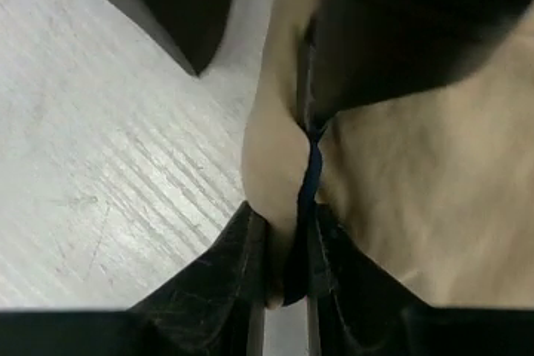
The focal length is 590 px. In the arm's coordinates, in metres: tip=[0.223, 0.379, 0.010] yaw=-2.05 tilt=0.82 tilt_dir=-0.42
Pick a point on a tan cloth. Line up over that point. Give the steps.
Tan cloth: at (494, 190)
Going straight down, the gripper lands at: (277, 206)
Error right in the picture ≈ 0.055 m
Error up in the picture ≈ 0.005 m
Picture right, in the arm's axes = (cos(yaw), sin(yaw)) = (cos(-2.05), sin(-2.05)) = (-0.461, -0.887)
Picture up, in the arm's axes = (-sin(yaw), cos(yaw)) = (0.887, -0.461)
Move = error right * picture right + error up * picture up = 0.055 * (-0.461, -0.887) + 0.005 * (0.887, -0.461) = (-0.021, -0.051) m
Goal = tip + move = (0.223, 0.379) + (-0.021, -0.051) = (0.202, 0.328) m
Distance to move = sqrt((-0.021)^2 + (-0.051)^2) = 0.055 m
Lined up to begin with (within 0.02 m)? 0.055 >= 0.02, so no
